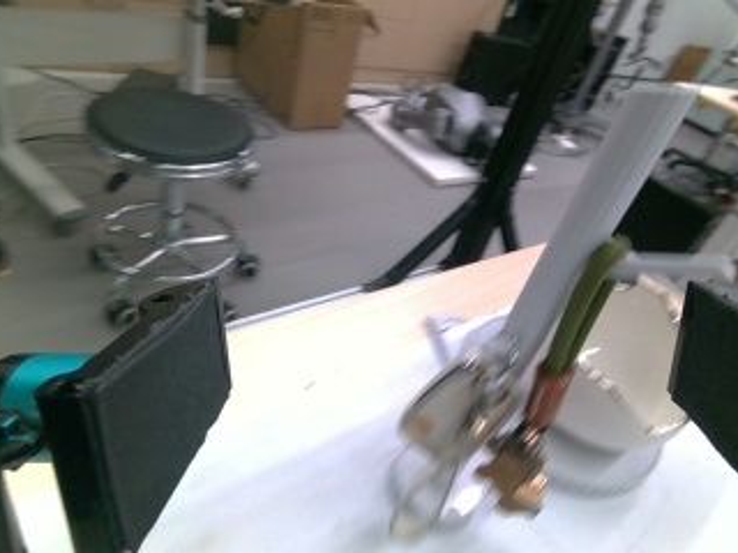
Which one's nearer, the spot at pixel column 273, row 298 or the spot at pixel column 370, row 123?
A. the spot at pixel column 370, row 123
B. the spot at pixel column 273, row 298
B

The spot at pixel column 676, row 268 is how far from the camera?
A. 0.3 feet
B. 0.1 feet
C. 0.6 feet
C

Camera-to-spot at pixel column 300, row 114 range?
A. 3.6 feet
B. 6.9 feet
B

